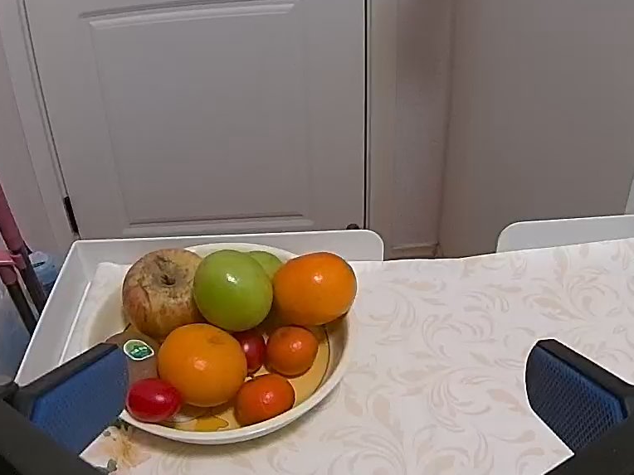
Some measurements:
Query: To reach the cherry tomato at [153, 401] from the image centre, should the gripper move away from or towards the image's right edge?
(1) away from
(2) towards
Result: 1
Query: In a list sorted by decreasing x-coordinate, would an object exactly at the image centre come before or after the cherry tomato at [153, 401]?
(1) after
(2) before
Result: 2
